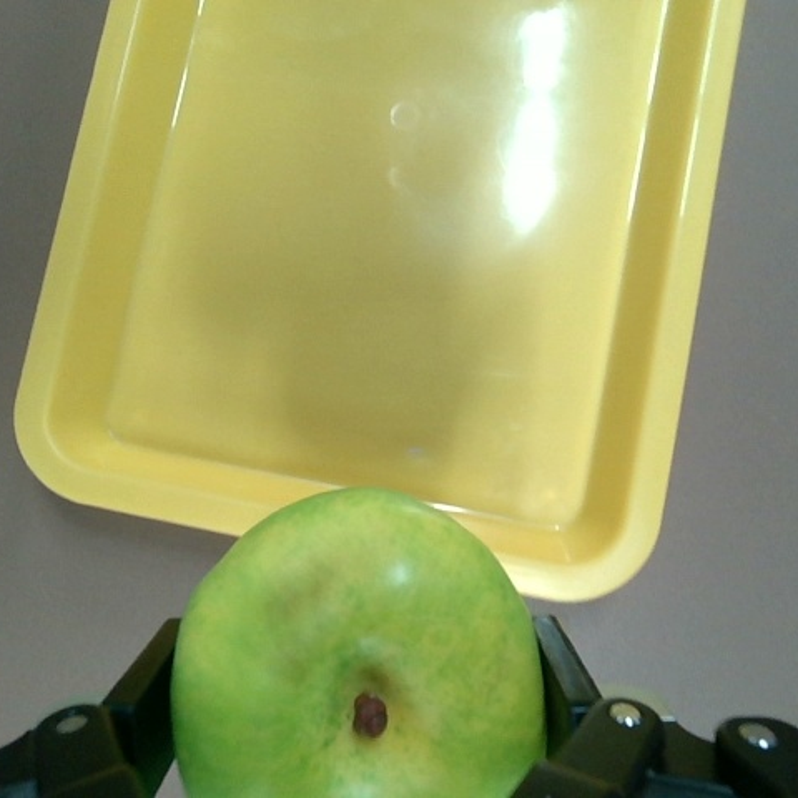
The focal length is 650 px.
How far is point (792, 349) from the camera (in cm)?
28.2
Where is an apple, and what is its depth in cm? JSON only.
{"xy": [358, 662], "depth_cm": 10.9}
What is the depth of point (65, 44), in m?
0.303
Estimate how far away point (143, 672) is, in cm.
12.6
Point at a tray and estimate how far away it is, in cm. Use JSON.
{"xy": [85, 281], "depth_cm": 26.1}
